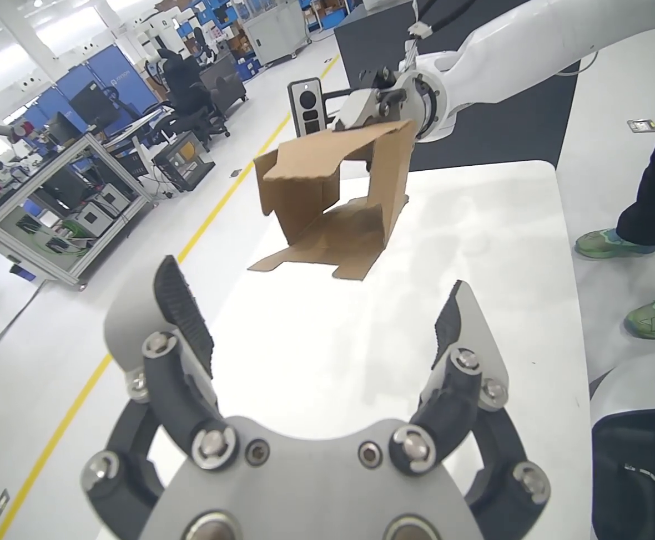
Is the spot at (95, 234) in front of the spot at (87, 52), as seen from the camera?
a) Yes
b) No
a) Yes

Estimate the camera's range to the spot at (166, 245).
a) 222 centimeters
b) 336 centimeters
a) 222 centimeters

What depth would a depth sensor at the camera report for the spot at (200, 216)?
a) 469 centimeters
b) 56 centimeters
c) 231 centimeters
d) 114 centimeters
c) 231 centimeters

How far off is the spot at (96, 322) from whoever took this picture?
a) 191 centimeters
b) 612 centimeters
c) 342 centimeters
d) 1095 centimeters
a) 191 centimeters

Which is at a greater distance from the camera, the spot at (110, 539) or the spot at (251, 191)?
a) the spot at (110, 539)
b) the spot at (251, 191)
b) the spot at (251, 191)

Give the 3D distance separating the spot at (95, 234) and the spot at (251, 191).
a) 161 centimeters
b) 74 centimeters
a) 161 centimeters

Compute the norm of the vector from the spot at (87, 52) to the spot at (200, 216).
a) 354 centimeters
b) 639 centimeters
b) 639 centimeters

